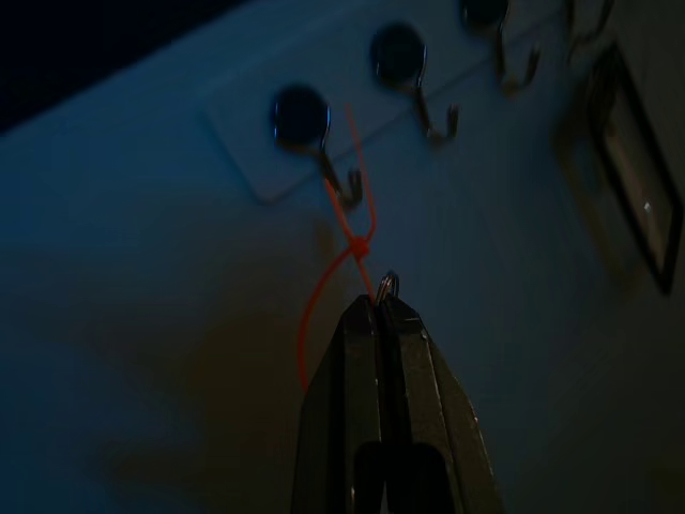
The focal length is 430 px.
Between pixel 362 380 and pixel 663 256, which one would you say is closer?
pixel 362 380

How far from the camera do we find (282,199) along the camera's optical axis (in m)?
0.140

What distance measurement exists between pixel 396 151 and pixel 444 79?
3.3 cm

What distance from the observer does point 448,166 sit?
0.163 meters

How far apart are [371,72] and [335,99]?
0.017 metres

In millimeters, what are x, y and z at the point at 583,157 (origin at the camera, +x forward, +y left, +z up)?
(191, -109, 45)

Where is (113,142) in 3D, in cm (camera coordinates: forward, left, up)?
(12.2, 6.6, 3.3)

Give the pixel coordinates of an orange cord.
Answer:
(340, 258)

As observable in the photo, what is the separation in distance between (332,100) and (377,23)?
0.031 m

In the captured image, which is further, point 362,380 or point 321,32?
point 321,32

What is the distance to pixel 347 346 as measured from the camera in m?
0.084

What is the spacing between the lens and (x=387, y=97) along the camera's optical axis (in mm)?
149

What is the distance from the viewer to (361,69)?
144 mm

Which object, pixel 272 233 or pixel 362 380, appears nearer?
pixel 362 380

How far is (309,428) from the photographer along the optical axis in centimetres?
7.5

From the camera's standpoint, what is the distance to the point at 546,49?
172 mm

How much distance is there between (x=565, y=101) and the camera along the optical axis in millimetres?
181

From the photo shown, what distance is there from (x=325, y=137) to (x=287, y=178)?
0.73 inches
